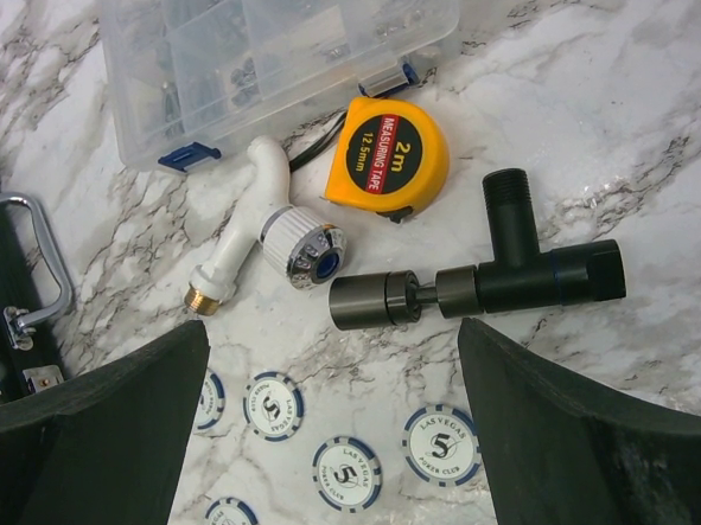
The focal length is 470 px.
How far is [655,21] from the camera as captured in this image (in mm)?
204

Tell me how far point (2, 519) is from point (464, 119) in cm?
23.0

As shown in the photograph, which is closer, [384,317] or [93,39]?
[384,317]

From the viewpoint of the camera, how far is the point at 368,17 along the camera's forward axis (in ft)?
0.721

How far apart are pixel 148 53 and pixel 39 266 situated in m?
0.196

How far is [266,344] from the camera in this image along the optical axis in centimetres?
27.7

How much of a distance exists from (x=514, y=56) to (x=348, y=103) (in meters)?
0.087

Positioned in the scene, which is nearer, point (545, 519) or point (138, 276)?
point (545, 519)

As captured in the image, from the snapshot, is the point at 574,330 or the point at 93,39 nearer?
the point at 574,330

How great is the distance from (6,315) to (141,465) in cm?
30.0

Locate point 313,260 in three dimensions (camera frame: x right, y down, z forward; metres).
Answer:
(-0.018, -0.001, 0.228)

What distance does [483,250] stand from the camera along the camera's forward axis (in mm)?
229

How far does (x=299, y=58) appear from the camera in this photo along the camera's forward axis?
238 millimetres

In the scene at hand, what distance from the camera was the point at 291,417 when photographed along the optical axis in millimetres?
265

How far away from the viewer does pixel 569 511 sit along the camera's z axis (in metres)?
0.076

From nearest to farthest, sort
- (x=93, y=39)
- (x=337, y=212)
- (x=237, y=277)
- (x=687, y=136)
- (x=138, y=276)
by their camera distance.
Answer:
(x=687, y=136)
(x=337, y=212)
(x=237, y=277)
(x=138, y=276)
(x=93, y=39)

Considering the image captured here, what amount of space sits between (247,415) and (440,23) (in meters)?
0.234

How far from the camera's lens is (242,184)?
0.290 meters

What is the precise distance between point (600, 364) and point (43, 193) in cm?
40.5

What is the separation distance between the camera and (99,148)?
13.58 inches

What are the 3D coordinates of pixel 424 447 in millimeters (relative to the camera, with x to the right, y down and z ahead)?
(38, 95, 235)

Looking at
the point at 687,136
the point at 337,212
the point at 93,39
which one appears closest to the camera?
the point at 687,136

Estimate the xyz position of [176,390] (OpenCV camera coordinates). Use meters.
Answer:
(-0.046, 0.034, 0.122)
